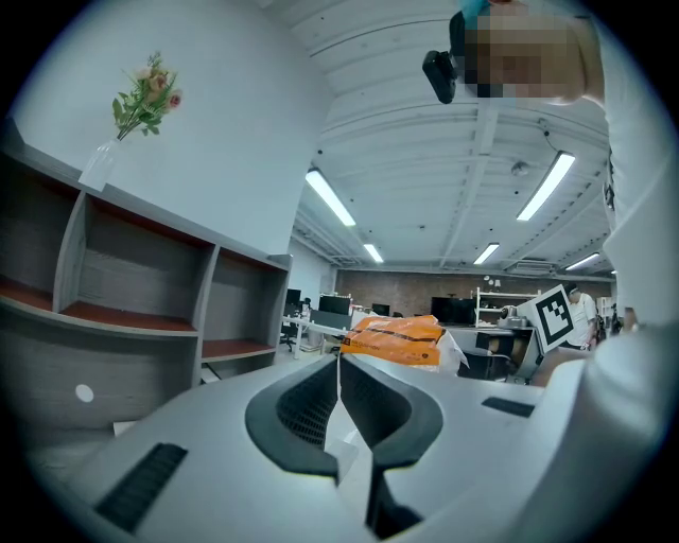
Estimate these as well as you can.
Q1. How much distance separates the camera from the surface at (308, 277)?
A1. The surface at (308, 277) sits about 464.0 centimeters away.

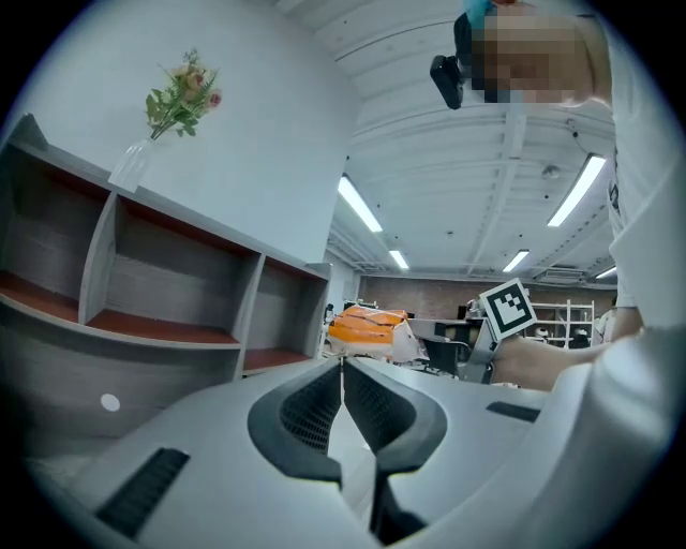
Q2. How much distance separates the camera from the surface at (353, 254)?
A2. The surface at (353, 254) sits about 450.8 centimeters away.

